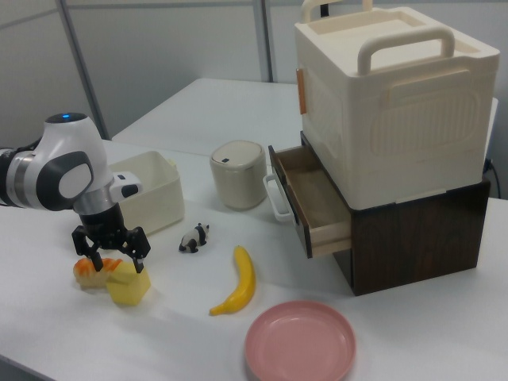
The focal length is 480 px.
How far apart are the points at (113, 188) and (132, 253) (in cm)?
14.8
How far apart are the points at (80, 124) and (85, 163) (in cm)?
6.6
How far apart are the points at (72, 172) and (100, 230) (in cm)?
16.8
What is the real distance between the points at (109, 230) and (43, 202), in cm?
17.7
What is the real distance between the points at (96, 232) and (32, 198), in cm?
17.6
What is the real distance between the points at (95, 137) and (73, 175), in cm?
9.1
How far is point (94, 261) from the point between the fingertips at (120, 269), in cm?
5.5
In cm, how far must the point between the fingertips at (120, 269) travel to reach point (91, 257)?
6.3
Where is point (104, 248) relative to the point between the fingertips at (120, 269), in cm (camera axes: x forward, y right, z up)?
-4.2, -2.0, 5.0
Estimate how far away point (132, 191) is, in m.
0.914
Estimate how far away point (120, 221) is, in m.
0.930
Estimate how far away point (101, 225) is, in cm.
90.1
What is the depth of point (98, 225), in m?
0.900
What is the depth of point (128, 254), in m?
0.959
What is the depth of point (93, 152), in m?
0.832
